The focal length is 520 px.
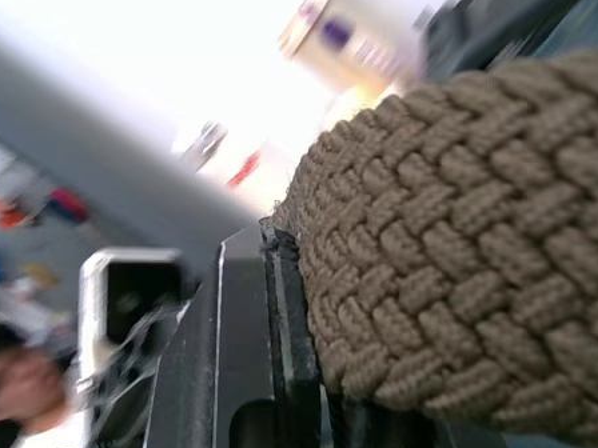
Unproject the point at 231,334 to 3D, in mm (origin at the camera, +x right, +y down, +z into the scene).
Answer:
(-8, 13, 62)

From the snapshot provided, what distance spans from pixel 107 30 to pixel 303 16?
370 millimetres

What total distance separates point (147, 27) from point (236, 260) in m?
0.83

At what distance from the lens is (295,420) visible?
0.199ft

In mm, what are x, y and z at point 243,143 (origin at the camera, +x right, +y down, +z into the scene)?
(-72, -105, 676)

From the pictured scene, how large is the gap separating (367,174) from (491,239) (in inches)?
0.61

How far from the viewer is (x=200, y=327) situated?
6.6 cm

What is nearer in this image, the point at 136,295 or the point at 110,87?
the point at 136,295

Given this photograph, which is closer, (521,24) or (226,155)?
(521,24)

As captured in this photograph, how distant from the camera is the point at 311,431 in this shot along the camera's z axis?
62 millimetres

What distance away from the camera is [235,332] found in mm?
63

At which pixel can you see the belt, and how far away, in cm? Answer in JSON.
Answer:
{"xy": [486, 267], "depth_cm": 5.5}

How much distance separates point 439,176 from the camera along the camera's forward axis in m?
0.06

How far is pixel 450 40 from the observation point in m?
0.53

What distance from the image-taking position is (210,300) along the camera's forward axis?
69mm

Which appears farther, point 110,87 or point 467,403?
point 110,87

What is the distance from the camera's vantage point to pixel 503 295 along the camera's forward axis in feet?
0.18

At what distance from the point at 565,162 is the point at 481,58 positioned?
49.9 centimetres
